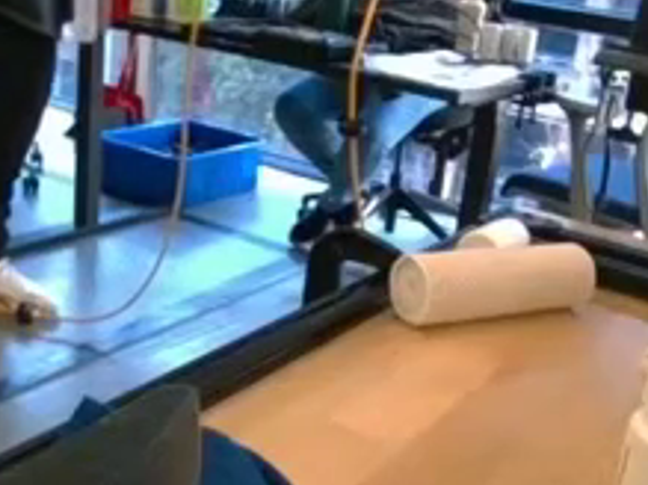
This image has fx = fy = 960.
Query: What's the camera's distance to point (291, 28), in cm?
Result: Roughly 240 centimeters.
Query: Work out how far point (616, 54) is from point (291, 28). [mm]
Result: It's about 1348 millimeters.
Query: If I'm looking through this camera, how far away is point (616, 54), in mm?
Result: 1159 millimeters from the camera.
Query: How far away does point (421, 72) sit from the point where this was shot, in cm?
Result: Approximately 215 centimeters.
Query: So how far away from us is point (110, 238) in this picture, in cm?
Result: It's 323 centimeters away.
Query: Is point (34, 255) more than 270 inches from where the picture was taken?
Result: no
